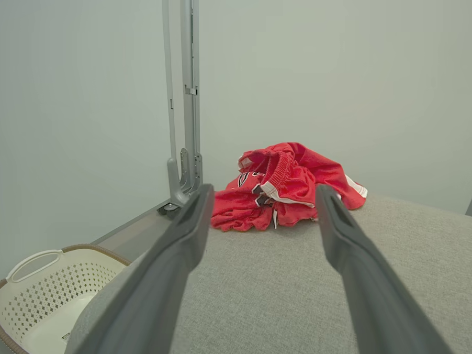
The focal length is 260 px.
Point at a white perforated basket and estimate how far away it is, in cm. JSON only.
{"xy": [34, 305], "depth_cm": 58.2}
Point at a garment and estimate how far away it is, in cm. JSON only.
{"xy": [269, 194], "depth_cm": 36.7}
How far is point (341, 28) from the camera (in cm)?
72.9
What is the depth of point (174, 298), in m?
0.070
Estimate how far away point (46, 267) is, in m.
0.603
